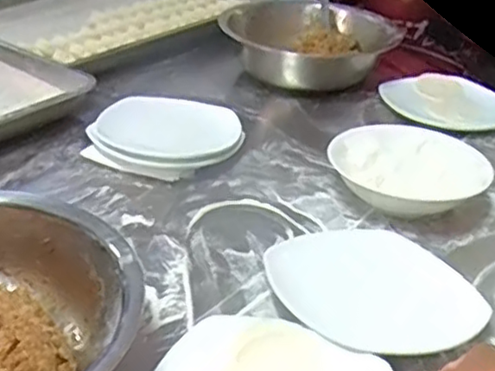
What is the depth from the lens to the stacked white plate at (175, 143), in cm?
85.1
